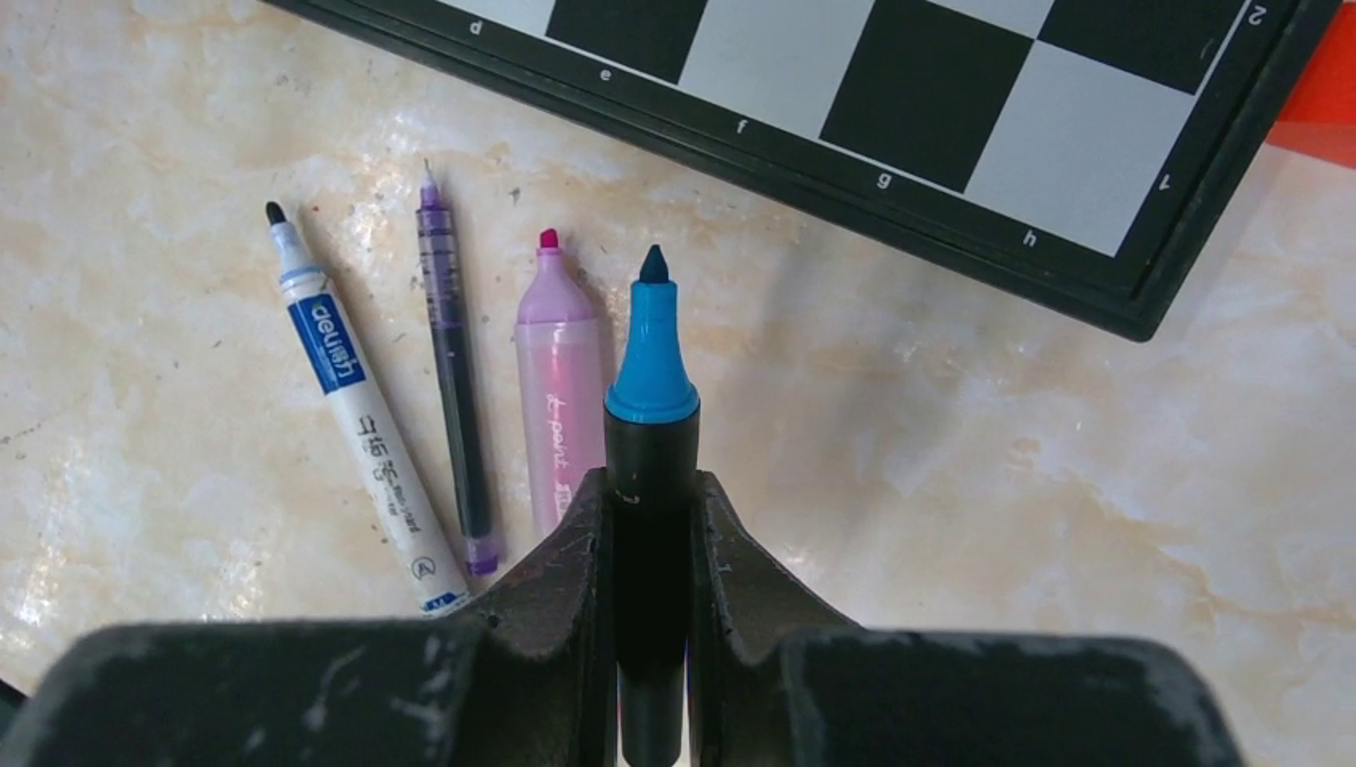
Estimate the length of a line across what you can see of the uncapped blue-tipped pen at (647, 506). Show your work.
True size ≈ 1.4 cm
Edges: (611, 506), (691, 506)
Size in pixels = 691 - 611 = 80 px
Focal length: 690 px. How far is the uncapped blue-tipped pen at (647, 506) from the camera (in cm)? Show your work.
Distance from the camera = focal length · true size / size in pixels = 690 · 1.4 / 80 = 12.1 cm
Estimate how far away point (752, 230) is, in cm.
18.7
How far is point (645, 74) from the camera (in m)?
0.17
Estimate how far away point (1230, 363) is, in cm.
17.2
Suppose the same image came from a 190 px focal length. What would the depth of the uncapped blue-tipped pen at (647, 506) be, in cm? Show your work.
Distance from the camera = focal length · true size / size in pixels = 190 · 1.4 / 80 = 3.3 cm
